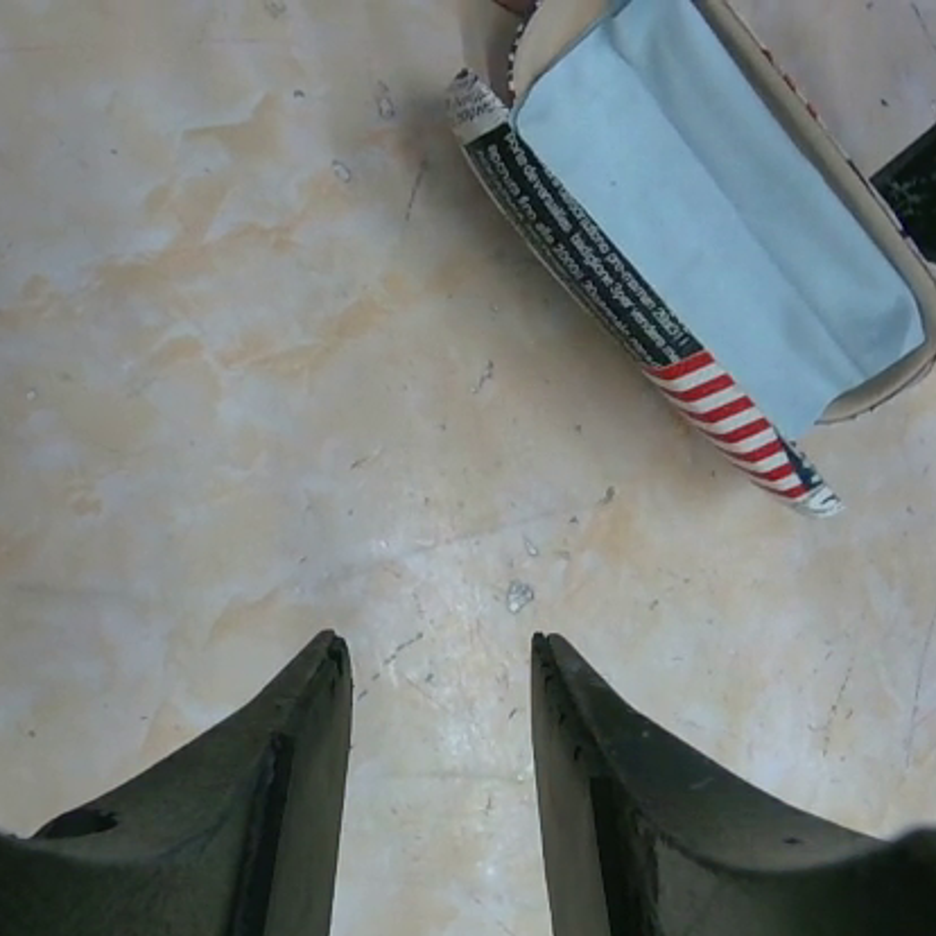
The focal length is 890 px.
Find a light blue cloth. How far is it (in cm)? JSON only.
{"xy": [647, 123], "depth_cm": 24.8}
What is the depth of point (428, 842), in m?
0.248
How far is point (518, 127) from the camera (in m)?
0.239
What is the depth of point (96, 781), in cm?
21.6
